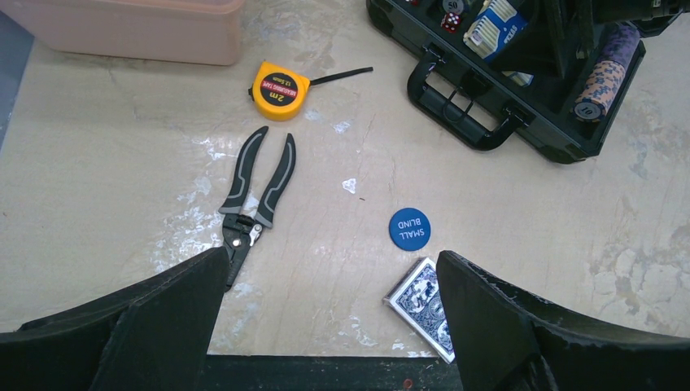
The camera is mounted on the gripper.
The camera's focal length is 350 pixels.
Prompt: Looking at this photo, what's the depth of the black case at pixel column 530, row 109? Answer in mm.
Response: The camera is 404 millimetres from the black case at pixel column 530, row 109.

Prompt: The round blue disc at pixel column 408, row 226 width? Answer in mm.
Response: Just about 48 millimetres.

